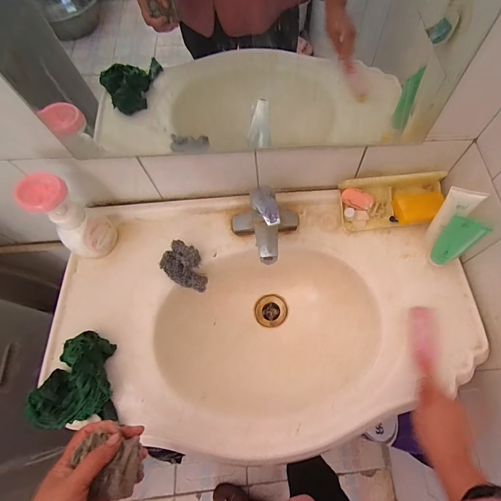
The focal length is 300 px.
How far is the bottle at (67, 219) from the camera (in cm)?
52.4
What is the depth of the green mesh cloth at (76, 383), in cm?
47.7
